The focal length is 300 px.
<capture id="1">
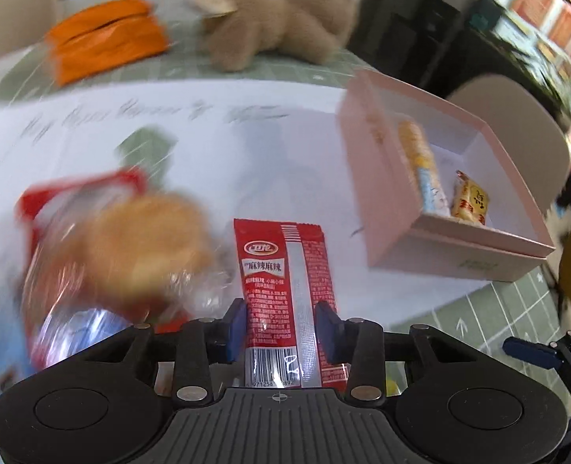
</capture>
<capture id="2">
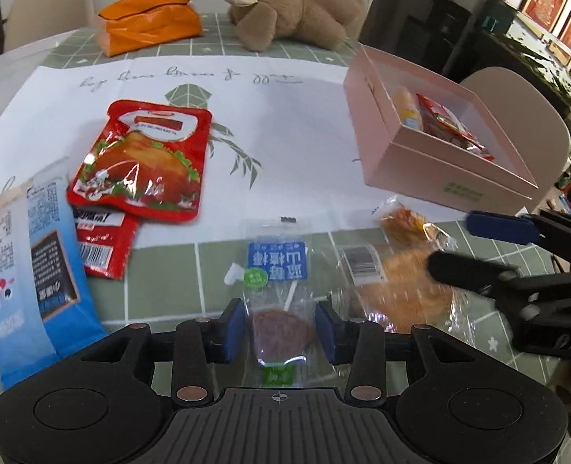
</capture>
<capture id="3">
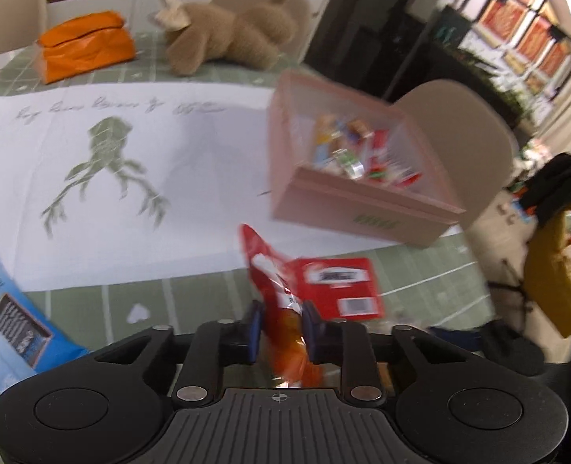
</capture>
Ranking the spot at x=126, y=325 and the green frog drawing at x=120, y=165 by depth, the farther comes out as the green frog drawing at x=120, y=165.
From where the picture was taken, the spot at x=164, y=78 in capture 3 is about 35.8 cm away.
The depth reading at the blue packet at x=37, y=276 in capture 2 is 12.9 cm.
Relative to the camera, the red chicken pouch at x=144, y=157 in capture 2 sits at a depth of 19.4 cm.
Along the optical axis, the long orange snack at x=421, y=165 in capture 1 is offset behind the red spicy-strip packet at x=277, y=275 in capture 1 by 8.4 cm.
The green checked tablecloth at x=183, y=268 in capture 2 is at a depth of 17.6 cm.
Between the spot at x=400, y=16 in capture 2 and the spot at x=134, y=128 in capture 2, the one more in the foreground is the spot at x=134, y=128 in capture 2.
